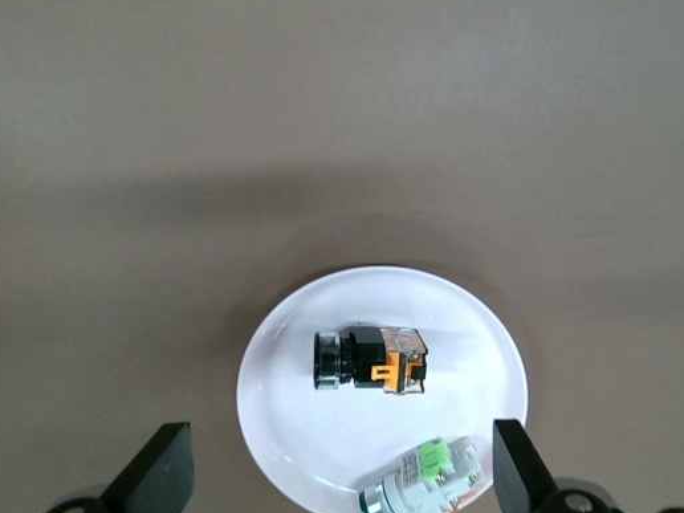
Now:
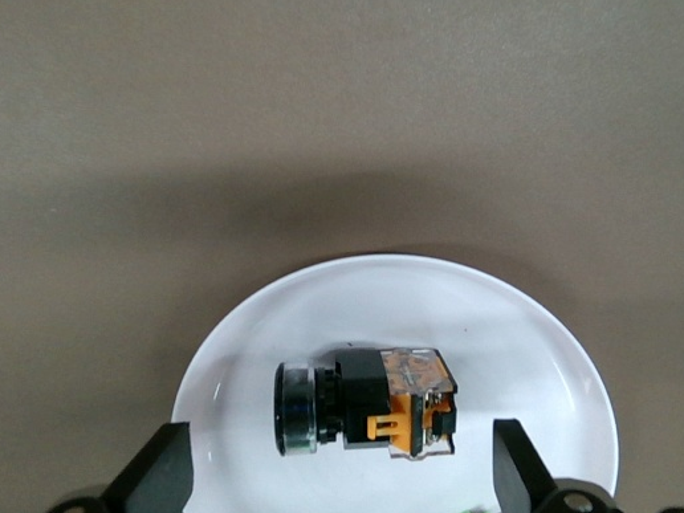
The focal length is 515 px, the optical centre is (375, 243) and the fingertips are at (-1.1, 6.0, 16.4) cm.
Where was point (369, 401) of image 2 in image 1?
[373, 357]
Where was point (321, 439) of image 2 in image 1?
[342, 380]
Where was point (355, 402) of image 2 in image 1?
[364, 357]
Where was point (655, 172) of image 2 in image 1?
[558, 224]
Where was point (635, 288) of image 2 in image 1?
[544, 296]
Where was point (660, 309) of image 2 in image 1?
[559, 310]
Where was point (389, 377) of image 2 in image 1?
[385, 343]
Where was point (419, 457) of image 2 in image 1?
[402, 394]
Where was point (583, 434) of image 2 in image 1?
[508, 389]
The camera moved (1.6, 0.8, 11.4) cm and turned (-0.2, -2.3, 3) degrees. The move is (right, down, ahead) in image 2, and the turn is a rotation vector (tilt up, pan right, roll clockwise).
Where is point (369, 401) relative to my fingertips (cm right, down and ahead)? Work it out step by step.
In image 1: (373, 357)
Lens distortion: small
With the camera's turn undone = (373, 357) rotated by (0.2, 2.3, -3) degrees = (400, 355)
Shift in y = 355 − 401 = -46 px
Pixels from centre = 355 − 243 = 112 px
Depth = (focal length × move down − pixels from centre × move ahead) / shift = (515 × 0.8 − 112 × 11.4) / (-46) = (412 − 1276.8) / (-46) = -864.8 / (-46) = 18.8 cm
Right of the camera = (x − centre x) × depth / focal length = (369 − 375) × 18.8 / 515 = -0.2 cm
Down from the camera = (y − centre y) × depth / focal length = (401 − 243) × 18.8 / 515 = 5.8 cm
From the fingertips = (right, down, depth) − fingertips = (-0.2, 5.8, 18.8) − (-1.1, 6.0, 16.4) = (0.9, -0.2, 2.4) cm
Between the fingers? no
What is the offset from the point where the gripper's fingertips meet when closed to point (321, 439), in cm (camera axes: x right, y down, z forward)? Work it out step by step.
In image 1: (342, 380)
Lens distortion: small
With the camera's turn undone = (342, 380) rotated by (0.2, 2.3, -3) degrees = (370, 379)
Shift in y = 379 − 439 = -60 px
Pixels from centre = 379 − 243 = 136 px
Depth = (focal length × move down − pixels from centre × move ahead) / shift = (515 × 0.8 − 136 × 11.4) / (-60) = (412 − 1550.4) / (-60) = -1138.4 / (-60) = 19.0 cm
Right of the camera = (x − centre x) × depth / focal length = (321 − 375) × 19.0 / 515 = -2.0 cm
Down from the camera = (y − centre y) × depth / focal length = (439 − 243) × 19.0 / 515 = 7.2 cm
From the fingertips = (right, down, depth) − fingertips = (-2.0, 7.2, 19.0) − (-1.1, 6.0, 16.4) = (-0.9, 1.2, 2.6) cm
Between the fingers? no
